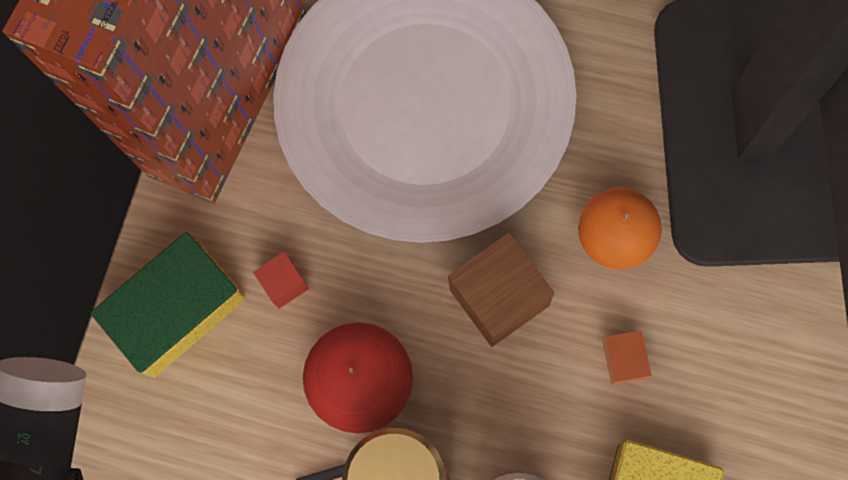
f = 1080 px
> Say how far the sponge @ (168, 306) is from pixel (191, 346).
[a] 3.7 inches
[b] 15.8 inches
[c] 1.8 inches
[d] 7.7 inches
c
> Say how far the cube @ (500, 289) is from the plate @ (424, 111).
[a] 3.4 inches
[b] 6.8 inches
b
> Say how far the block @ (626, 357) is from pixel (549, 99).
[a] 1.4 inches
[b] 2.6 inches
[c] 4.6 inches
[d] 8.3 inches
d
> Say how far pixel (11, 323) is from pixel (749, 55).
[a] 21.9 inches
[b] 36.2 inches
b
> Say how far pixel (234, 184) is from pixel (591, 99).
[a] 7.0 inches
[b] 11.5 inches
b
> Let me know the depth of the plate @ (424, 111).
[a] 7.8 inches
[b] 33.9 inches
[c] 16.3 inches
b
